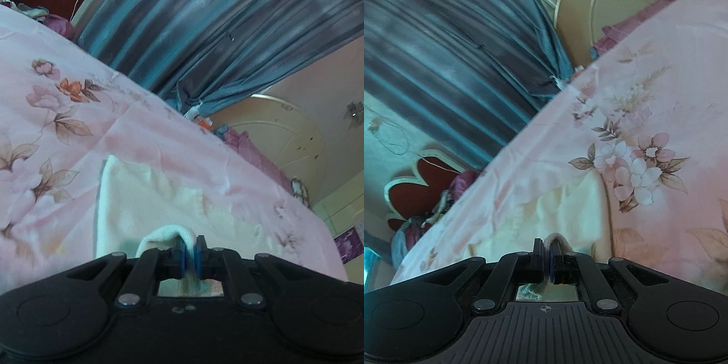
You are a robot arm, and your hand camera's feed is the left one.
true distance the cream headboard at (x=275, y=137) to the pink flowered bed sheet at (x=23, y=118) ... 1883 millimeters
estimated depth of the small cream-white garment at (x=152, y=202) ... 241 millimeters
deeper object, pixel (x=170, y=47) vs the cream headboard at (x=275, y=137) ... the cream headboard at (x=275, y=137)
